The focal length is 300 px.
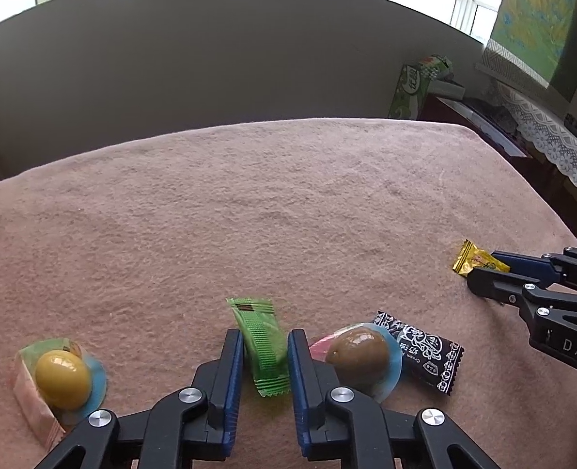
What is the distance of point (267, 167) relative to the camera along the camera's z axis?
21.7 centimetres

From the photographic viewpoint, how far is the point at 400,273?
0.539ft

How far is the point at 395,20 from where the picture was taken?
0.623 m

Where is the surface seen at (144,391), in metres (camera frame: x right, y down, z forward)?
(-0.059, 0.063, 0.099)

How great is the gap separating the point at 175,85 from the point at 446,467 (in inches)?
27.43

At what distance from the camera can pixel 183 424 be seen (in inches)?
2.43

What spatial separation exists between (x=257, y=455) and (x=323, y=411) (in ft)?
0.145

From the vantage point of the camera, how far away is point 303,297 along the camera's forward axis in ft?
0.474

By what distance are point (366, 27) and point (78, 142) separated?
752 millimetres

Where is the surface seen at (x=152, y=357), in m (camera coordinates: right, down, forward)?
(-0.058, 0.052, 0.111)

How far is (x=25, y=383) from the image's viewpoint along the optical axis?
0.077 meters

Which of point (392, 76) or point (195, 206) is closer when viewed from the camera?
point (195, 206)

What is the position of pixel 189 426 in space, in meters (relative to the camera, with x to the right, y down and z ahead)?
(-0.025, 0.049, 0.063)

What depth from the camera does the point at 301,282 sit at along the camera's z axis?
0.151 m

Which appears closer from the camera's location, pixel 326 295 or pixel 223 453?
pixel 223 453

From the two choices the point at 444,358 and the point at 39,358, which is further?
the point at 444,358

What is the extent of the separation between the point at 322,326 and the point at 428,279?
0.077 m

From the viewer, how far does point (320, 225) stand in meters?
0.182

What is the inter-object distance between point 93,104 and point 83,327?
1.949 ft

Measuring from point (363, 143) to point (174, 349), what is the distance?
239 millimetres

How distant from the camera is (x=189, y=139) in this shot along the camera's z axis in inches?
9.17

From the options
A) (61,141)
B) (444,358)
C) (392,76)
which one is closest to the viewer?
(444,358)

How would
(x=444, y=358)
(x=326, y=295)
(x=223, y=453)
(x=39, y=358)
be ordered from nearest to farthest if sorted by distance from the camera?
(x=223, y=453)
(x=39, y=358)
(x=444, y=358)
(x=326, y=295)
